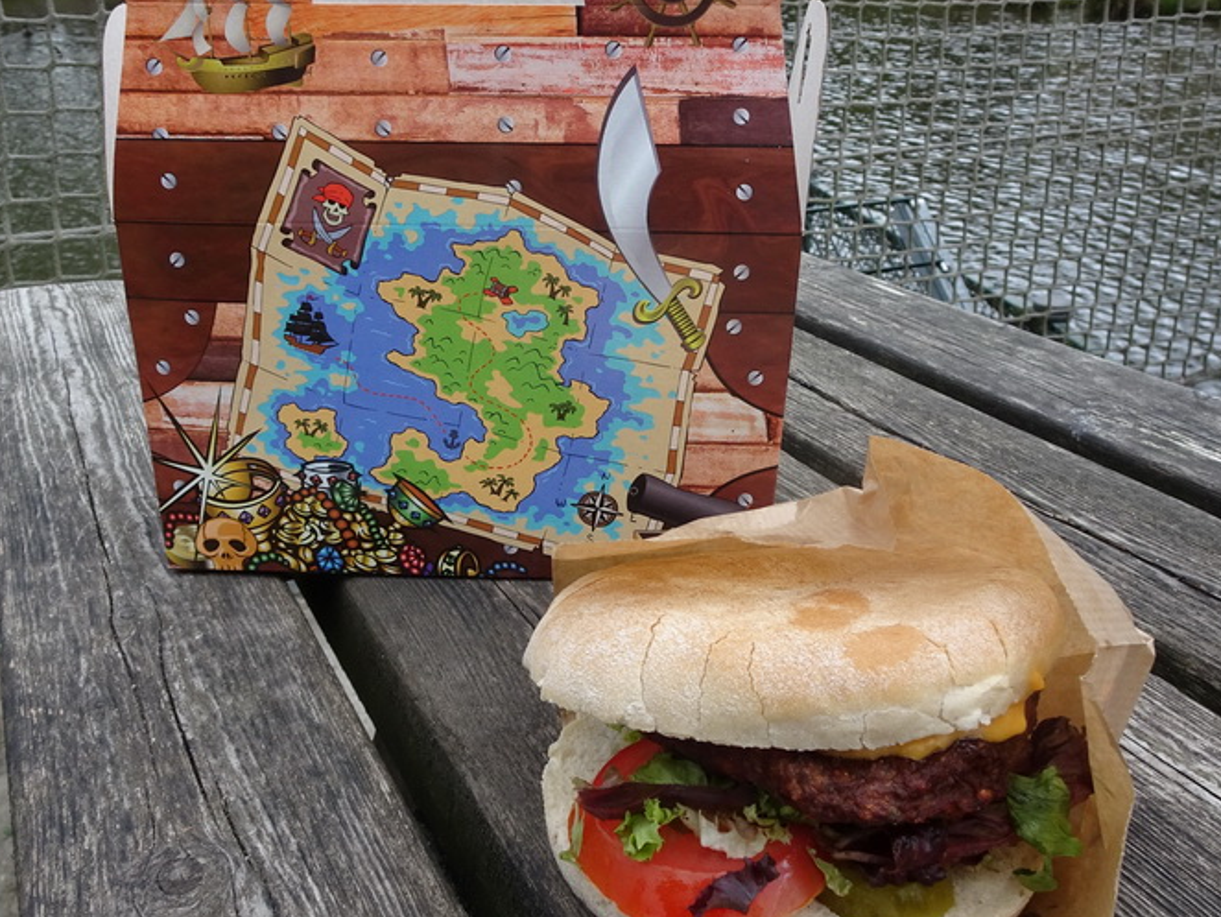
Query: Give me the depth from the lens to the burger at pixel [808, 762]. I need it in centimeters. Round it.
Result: 35
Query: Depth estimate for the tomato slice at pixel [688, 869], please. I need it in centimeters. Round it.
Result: 33
